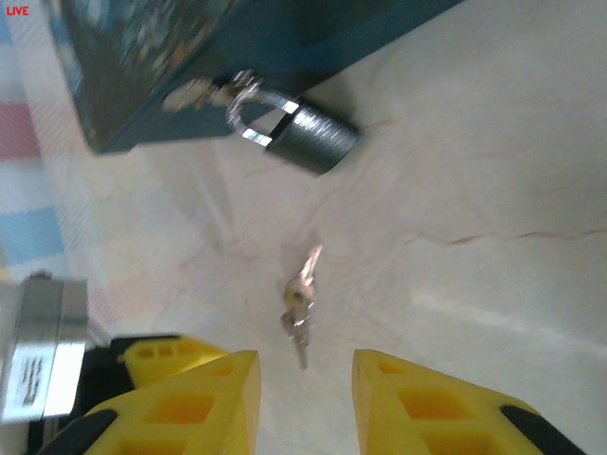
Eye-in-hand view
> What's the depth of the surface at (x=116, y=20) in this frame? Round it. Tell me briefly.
Depth: 13 cm.
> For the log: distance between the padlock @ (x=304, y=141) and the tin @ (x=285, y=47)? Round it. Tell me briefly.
roughly 4 cm
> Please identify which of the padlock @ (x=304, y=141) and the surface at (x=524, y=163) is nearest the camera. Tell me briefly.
Should be the surface at (x=524, y=163).
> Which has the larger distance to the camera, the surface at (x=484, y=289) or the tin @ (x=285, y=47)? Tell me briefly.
The surface at (x=484, y=289) is more distant.
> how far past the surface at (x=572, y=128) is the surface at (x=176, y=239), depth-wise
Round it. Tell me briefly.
Looks like 20 cm.
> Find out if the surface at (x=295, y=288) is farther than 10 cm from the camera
yes
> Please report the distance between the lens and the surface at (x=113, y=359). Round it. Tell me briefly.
The camera is 20 cm from the surface at (x=113, y=359).
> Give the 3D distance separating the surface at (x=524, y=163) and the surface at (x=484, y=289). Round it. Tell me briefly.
The distance is about 5 cm.
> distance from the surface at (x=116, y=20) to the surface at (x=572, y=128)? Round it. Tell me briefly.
~15 cm
